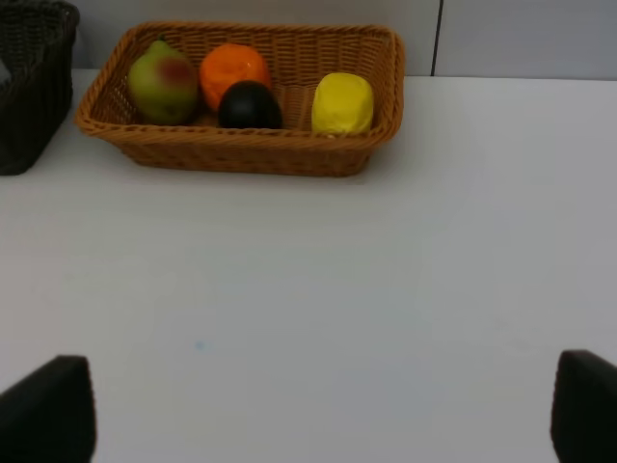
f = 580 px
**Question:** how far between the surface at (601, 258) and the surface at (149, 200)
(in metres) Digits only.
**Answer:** 0.394

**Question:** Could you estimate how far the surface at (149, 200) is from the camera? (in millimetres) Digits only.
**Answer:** 546

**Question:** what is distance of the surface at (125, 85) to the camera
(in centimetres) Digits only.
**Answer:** 59.1

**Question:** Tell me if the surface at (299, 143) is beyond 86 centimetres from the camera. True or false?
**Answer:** false

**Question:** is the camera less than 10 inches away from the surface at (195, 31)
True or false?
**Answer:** false

